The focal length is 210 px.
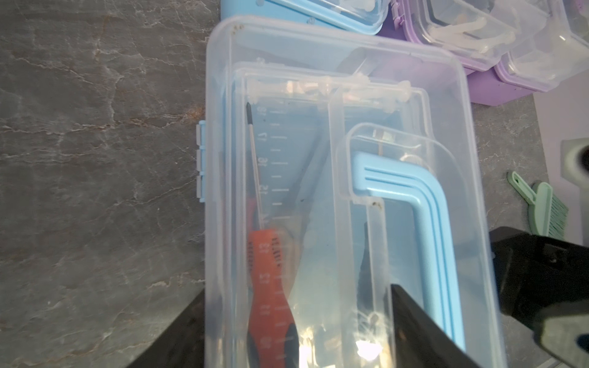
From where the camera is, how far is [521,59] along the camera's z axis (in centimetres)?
27.1

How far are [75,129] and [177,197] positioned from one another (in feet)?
0.287

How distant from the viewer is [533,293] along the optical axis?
0.149m

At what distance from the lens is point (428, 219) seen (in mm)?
98

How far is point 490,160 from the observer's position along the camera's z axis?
357 mm

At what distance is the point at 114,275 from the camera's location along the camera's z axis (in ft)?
0.515

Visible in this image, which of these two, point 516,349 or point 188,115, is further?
point 516,349

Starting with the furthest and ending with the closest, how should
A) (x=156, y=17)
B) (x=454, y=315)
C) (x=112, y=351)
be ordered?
(x=156, y=17), (x=112, y=351), (x=454, y=315)

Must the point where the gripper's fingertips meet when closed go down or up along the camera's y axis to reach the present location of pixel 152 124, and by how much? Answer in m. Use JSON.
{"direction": "up", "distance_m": 0.097}

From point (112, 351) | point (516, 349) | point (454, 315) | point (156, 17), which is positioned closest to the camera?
point (454, 315)

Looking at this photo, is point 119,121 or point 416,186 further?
point 119,121

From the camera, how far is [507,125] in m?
0.395

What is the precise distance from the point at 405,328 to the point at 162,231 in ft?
0.588

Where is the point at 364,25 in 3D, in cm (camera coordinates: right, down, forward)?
(6.4, -13.5, 19.0)

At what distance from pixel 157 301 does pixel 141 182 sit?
0.091 m

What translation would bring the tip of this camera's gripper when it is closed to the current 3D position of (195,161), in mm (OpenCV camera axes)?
(-91, -68, 92)

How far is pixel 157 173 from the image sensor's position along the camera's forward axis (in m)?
0.175

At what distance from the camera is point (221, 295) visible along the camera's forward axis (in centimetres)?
8.1

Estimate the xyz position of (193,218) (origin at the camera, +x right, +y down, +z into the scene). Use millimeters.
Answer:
(-90, 30, 181)

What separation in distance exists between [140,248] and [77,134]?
0.315ft

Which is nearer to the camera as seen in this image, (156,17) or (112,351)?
(112,351)

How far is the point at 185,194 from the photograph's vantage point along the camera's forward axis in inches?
7.12

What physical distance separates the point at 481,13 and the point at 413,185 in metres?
0.243

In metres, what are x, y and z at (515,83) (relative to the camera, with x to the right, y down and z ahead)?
(0.305, -0.128, 0.285)

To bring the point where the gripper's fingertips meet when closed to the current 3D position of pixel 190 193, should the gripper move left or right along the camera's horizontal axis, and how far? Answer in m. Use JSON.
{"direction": "left", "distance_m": 0.093}

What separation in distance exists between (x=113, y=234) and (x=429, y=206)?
0.216 metres

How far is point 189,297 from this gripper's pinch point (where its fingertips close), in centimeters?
12.4
